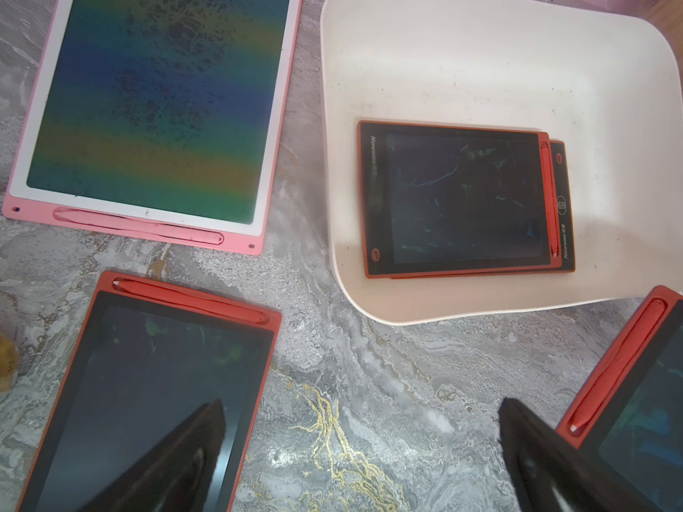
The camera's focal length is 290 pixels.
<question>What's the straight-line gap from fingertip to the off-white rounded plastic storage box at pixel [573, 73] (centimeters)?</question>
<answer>~42.5 centimeters</answer>
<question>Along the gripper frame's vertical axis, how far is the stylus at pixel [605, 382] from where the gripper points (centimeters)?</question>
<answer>8.7 centimeters down</answer>
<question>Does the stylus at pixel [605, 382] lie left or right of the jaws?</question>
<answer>right</answer>
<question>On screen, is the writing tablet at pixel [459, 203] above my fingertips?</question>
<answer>yes</answer>
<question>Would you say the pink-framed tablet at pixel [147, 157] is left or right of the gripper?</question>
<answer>left</answer>
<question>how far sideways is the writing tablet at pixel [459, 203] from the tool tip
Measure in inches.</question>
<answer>4.0 inches right</answer>
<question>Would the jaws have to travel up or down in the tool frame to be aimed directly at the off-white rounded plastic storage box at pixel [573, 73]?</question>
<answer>up</answer>
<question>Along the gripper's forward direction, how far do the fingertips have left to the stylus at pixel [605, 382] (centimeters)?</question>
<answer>~8.4 centimeters</answer>
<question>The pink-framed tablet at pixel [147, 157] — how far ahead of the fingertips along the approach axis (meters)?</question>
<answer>~0.187 meters</answer>
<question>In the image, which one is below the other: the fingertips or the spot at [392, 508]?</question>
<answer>the spot at [392, 508]</answer>
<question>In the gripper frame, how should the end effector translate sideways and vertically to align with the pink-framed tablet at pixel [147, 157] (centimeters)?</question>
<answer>18.0 centimeters left, 4.6 centimeters up</answer>
